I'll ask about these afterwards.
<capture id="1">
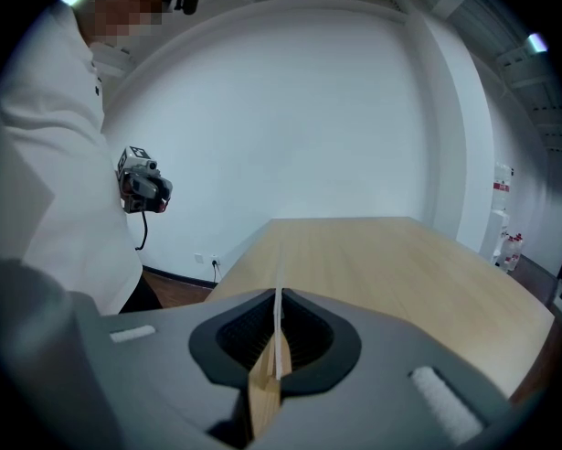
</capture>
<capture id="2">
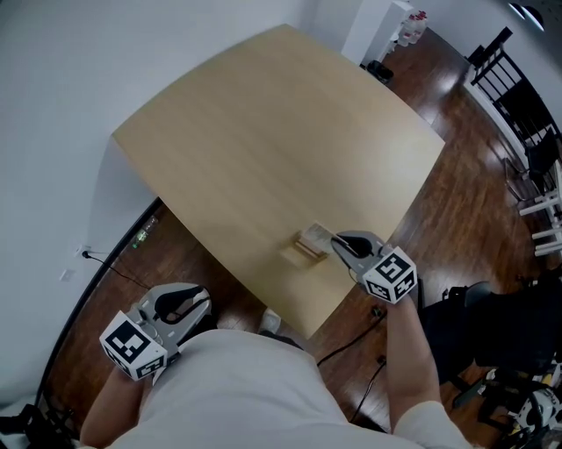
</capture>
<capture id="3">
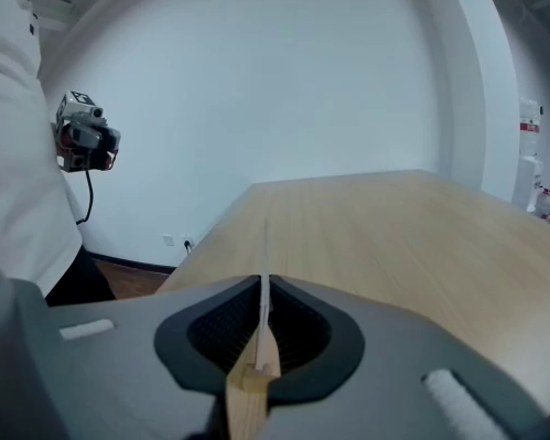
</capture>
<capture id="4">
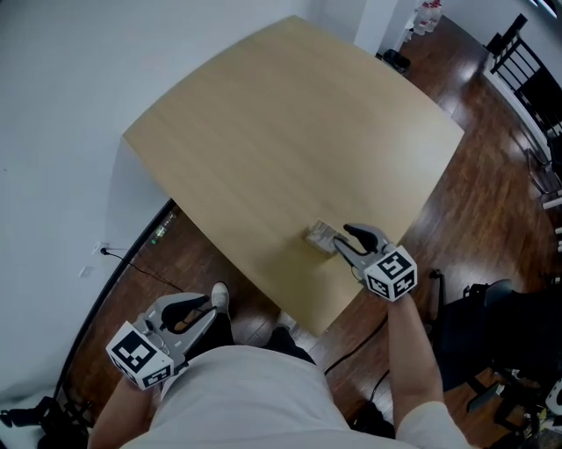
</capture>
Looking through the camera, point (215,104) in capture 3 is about 722 millimetres away.
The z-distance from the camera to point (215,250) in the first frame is 1122 millimetres.
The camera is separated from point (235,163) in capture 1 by 868 millimetres.
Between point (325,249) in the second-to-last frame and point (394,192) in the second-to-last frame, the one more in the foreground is point (325,249) in the second-to-last frame.
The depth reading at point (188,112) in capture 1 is 771 millimetres.
